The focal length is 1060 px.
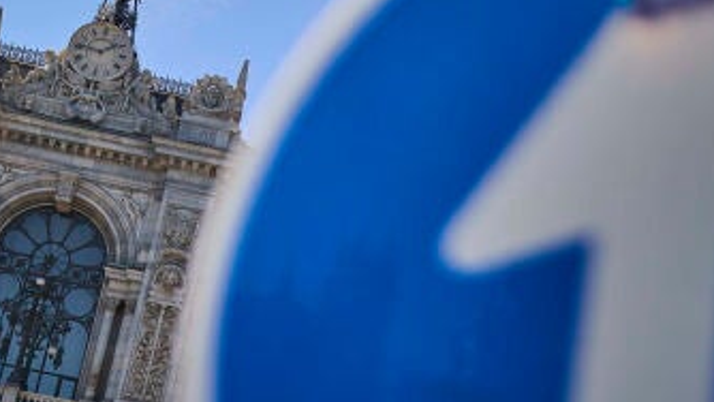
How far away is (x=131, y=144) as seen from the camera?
92.1 ft

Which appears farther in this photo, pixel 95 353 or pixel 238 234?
pixel 95 353

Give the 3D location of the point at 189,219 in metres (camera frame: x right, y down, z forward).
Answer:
(-4.42, 0.48, 27.83)

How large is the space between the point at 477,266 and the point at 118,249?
2699 cm

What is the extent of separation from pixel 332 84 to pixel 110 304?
87.2ft

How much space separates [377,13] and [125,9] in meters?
34.8

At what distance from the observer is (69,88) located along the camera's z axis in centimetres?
2879

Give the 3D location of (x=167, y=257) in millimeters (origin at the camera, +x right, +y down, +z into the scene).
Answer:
(-4920, 1473, 27443)

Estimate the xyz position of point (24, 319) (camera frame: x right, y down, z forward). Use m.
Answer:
(-8.69, 3.10, 27.42)

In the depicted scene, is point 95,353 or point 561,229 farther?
point 95,353

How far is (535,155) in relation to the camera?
4.67 feet

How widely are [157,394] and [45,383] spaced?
3.03 meters

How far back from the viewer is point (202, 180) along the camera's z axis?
28160 mm

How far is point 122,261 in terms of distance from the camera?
27.5m

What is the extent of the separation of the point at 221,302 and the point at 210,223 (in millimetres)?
143

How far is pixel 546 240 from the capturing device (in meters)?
1.37

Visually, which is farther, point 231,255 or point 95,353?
point 95,353

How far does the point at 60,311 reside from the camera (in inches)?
1081

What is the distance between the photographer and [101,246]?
28.2 meters

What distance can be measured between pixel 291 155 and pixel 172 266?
2630cm

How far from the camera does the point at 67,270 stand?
27.8 metres
